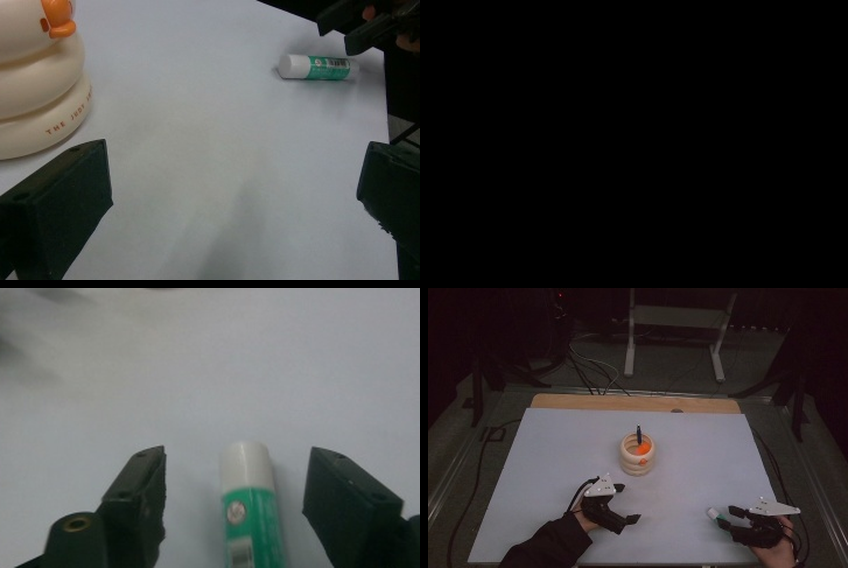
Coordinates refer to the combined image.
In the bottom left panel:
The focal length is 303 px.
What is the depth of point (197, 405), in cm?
19.6
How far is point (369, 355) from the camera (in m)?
0.200
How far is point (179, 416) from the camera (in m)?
0.193
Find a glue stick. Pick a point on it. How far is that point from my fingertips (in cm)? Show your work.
Where the fingertips would meet: at (230, 471), depth ≈ 11.2 cm
Glue stick: at (257, 538), depth ≈ 12.0 cm
Ahead = object depth - fingertip depth = 12.0 - 11.2 = 0.8 cm
Right of the fingertips ≈ 1.1 cm
Down from the fingertips ≈ 2.7 cm
Total distance = sqrt(ahead^2 + right^2 + down^2) = sqrt(0.8^2 + 1.1^2 + 2.7^2) = 3.0 cm
